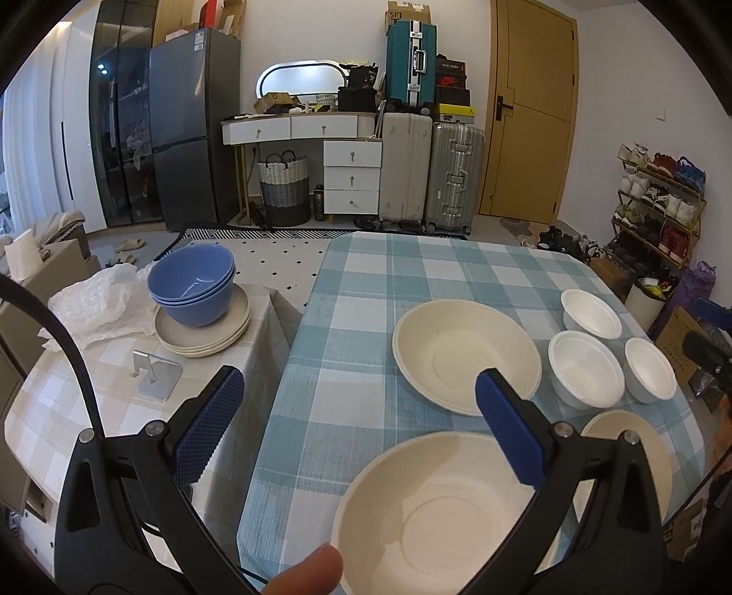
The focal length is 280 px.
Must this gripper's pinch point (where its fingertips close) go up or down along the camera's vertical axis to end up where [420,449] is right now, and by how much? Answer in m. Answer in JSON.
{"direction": "down", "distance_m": 0.124}

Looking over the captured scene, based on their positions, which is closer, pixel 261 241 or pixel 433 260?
pixel 433 260

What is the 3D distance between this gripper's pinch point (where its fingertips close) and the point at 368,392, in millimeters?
227

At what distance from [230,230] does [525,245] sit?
7.780 ft

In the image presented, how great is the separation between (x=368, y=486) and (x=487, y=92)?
284.3cm

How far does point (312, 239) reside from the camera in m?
1.92

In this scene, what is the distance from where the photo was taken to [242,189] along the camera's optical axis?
2172 millimetres

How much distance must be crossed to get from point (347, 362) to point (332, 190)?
1797mm

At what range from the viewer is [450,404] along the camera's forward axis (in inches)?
11.16

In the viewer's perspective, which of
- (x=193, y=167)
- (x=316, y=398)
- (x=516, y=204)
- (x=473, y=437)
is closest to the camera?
(x=473, y=437)

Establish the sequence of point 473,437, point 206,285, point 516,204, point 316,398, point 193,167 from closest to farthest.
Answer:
point 473,437
point 316,398
point 206,285
point 193,167
point 516,204

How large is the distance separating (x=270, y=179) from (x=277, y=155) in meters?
0.34

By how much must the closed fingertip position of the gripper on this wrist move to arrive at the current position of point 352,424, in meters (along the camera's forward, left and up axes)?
(0.164, 0.007, -0.122)

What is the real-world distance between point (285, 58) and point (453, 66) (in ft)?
4.49

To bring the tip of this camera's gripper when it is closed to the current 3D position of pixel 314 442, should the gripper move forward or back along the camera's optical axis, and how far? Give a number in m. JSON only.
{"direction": "forward", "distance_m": 0.141}

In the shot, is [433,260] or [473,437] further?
[433,260]

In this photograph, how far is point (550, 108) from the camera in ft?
6.24

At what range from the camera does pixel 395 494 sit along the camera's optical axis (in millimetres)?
216

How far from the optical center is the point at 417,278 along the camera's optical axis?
56.4cm

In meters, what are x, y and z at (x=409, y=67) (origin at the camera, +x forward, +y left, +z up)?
(1.494, -0.349, 1.527)

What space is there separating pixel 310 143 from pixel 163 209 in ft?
4.56

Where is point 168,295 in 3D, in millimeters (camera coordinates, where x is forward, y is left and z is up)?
(482, 393, -18)

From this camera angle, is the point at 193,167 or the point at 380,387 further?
the point at 193,167

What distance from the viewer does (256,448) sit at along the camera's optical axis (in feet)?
1.53

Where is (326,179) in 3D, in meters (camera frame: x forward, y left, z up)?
(1.923, 0.235, 0.774)

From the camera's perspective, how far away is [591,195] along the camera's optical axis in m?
1.98

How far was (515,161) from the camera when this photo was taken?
2.28 meters
